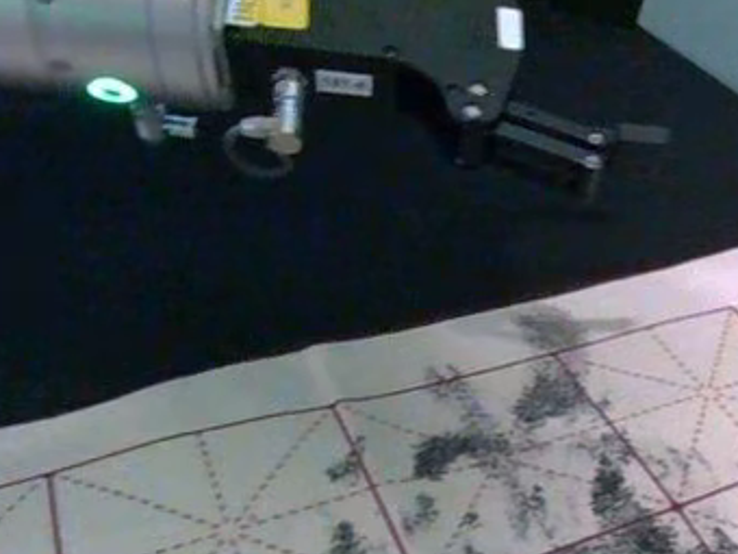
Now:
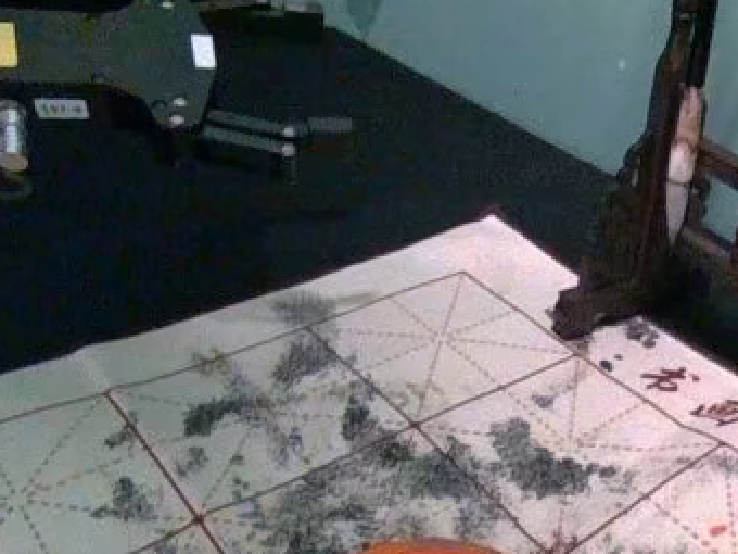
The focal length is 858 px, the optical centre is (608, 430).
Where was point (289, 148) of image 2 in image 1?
[594, 159]
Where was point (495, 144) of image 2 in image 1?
out of view
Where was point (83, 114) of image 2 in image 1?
[366, 91]
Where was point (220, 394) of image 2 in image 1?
[455, 426]
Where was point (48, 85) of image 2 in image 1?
[336, 55]
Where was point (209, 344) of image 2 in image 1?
[446, 359]
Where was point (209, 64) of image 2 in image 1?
[515, 45]
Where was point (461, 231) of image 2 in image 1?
[730, 255]
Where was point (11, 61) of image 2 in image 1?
[301, 23]
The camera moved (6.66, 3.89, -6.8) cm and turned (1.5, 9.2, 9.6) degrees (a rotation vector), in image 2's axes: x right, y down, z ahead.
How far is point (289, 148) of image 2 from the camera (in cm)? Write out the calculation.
Match in image 1: (594, 159)
Lens distortion: small
Corrected for the turn = (594, 159) rotated by (-1.5, -9.2, -9.6) degrees = (412, 196)
Parallax in x = 412 - 289 = 123 px
Pixels from centre = 412 - 608 = -196 px
Depth = (focal length * move right - pixels from centre * move ahead) / parallax = (858 * 6.66 - (-196) * (-6.8)) / 123 = (5714.28 - 1332.8) / 123 = 4381.48 / 123 = 35.6 cm
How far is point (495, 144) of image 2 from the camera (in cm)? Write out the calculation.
Match in image 1: out of view, so can't triangulate
Depth by eye: about 63.2 cm
